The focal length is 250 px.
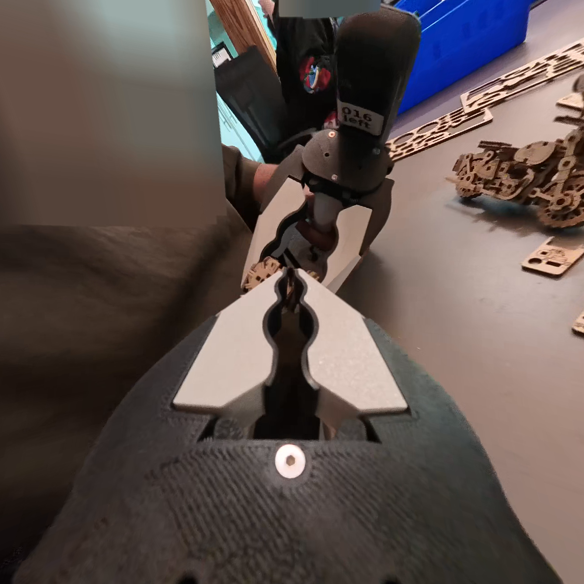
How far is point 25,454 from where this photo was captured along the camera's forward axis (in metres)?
0.12

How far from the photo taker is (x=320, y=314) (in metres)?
0.10

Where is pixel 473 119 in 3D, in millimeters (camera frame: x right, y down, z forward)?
(258, -244, 347)

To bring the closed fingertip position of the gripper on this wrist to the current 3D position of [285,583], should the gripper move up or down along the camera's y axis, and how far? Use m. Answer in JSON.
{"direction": "down", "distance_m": 0.058}

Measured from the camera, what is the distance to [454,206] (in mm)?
256

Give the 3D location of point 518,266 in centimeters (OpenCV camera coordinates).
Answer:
(16.7, -1.8, 18.0)

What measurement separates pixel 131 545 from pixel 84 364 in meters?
0.15

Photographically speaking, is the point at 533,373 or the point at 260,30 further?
the point at 260,30

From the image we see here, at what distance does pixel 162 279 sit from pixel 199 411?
16.5 centimetres

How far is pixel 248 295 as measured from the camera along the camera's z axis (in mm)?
107

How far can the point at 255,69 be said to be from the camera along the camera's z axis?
1.28 meters

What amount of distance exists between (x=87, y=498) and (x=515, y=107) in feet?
1.65

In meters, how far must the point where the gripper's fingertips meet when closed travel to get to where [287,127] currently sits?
1.41

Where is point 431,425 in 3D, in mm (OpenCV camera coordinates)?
(34, 33, 60)

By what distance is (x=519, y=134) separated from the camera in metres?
0.28

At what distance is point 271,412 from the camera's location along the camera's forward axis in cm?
20.7

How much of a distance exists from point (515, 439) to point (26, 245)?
28.8 centimetres

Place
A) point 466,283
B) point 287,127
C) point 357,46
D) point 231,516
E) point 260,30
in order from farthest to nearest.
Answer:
point 260,30
point 287,127
point 466,283
point 357,46
point 231,516

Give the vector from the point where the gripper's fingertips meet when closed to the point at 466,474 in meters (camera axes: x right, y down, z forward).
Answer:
(0.037, 0.053, -0.101)

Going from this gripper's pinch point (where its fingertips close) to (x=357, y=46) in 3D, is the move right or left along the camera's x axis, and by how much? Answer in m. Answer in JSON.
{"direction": "right", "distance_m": 0.035}

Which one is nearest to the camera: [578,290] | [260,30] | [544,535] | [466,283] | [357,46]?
[544,535]

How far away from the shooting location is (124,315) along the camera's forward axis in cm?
17.2

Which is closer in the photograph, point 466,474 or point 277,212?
point 466,474

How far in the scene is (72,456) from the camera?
0.14 metres

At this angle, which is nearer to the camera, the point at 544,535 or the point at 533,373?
the point at 544,535

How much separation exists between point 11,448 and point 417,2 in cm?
135.4

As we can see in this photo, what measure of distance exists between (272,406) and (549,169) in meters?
0.28
